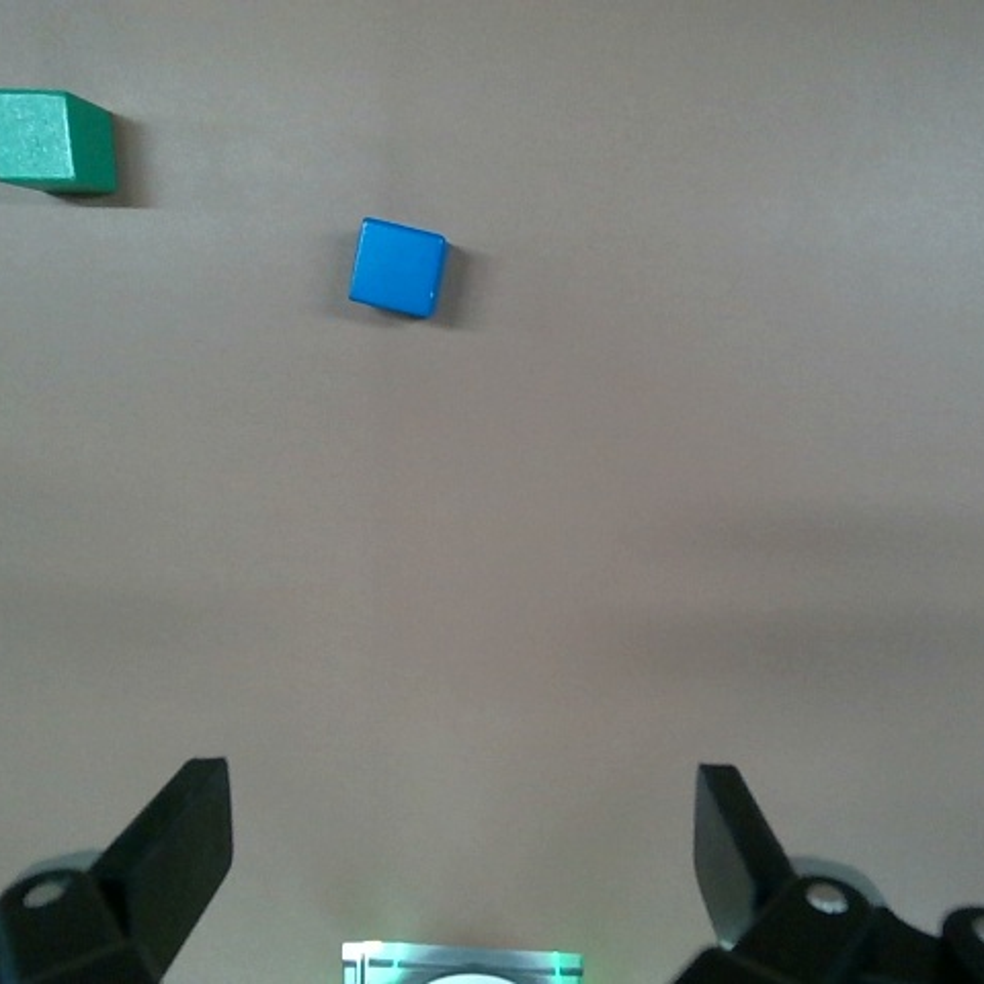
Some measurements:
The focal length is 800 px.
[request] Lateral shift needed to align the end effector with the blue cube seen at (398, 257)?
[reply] left by 61 millimeters
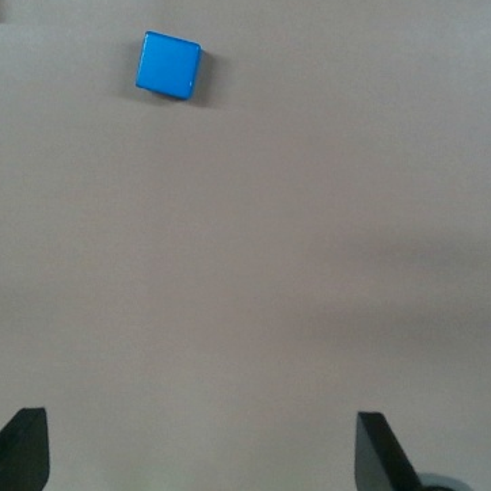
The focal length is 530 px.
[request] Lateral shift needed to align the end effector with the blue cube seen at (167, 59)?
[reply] left by 53 millimeters
